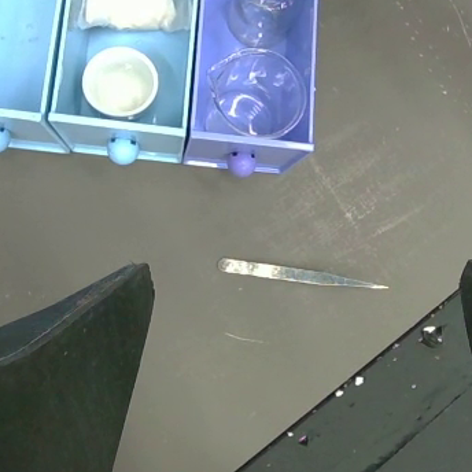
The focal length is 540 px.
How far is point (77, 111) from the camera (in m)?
0.339
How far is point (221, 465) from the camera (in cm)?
35.8
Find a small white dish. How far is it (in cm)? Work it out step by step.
Pixel: (121, 80)
Opposite edges: (83, 82), (158, 82)
Size in the image = 158 - 83 = 75 px
Real size ≈ 4.6 cm
Distance from the camera = focal length × real size / size in the image = 540 × 4.6 / 75 = 33.1 cm
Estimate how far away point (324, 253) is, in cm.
39.7
